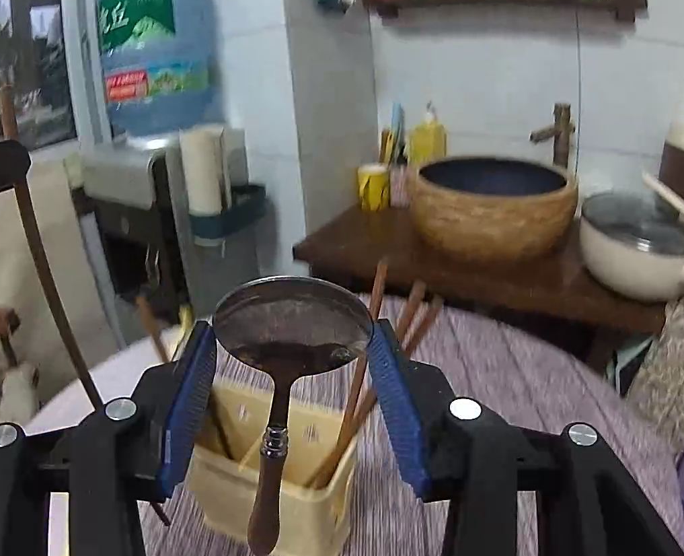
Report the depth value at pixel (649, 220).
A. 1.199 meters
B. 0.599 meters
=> B
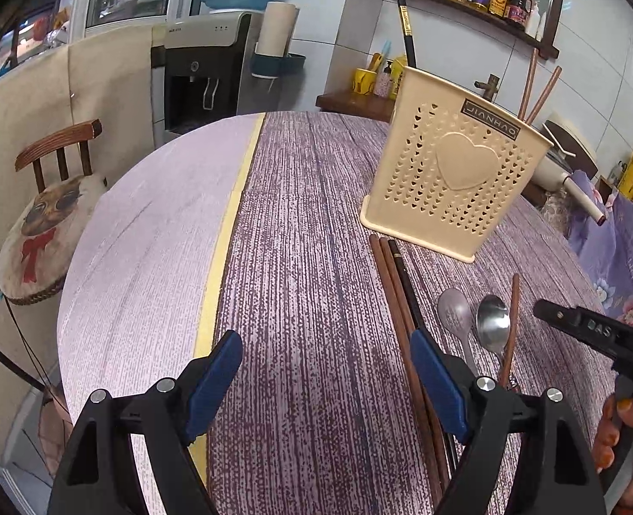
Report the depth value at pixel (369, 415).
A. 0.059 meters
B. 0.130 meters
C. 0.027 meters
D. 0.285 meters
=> B
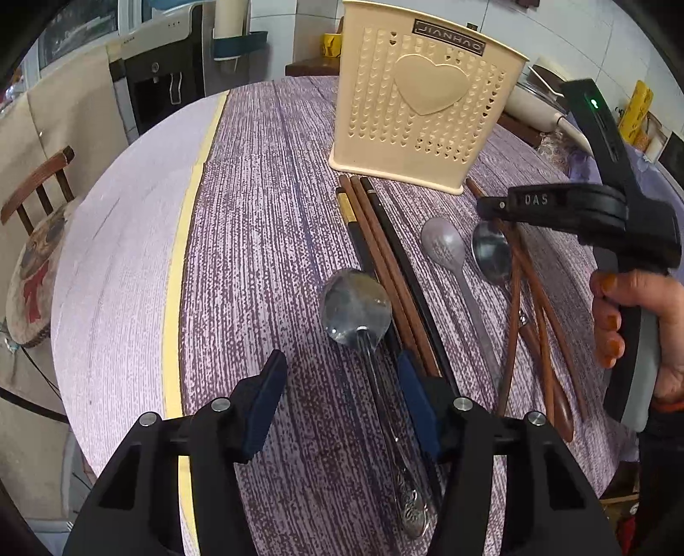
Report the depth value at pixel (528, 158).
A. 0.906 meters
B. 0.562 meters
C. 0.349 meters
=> C
